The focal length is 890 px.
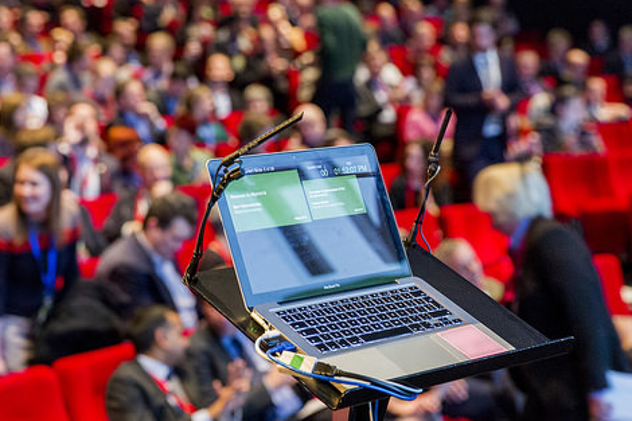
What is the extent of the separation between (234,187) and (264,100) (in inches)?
175

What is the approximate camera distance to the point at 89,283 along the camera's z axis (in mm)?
3068

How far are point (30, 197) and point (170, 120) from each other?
3.02 m

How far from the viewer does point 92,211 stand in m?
4.15

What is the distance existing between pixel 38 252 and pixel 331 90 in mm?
3276

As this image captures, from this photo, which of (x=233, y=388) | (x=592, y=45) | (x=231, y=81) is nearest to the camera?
(x=233, y=388)

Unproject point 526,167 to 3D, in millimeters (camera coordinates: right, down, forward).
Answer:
(533, -109, 2266)

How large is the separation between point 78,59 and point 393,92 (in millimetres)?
2336

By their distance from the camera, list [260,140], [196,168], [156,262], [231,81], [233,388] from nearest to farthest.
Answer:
[260,140] < [233,388] < [156,262] < [196,168] < [231,81]

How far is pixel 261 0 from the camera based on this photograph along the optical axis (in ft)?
32.3

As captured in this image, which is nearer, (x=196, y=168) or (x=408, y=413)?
(x=408, y=413)

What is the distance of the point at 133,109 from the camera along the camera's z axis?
16.9 ft

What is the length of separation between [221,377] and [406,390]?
181cm

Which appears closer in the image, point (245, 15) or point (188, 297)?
point (188, 297)

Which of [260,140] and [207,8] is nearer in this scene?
[260,140]

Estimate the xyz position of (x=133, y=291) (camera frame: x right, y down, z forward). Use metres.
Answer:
(-0.63, 0.28, 3.09)

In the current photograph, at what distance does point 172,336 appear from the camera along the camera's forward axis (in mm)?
2579

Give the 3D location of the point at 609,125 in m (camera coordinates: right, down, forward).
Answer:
(2.21, -0.64, 6.73)

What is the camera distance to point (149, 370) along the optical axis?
102 inches

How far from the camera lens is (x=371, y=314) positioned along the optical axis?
3.78 feet

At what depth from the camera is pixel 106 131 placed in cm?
491

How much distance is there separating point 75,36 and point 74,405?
17.5ft

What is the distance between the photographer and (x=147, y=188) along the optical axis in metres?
4.00
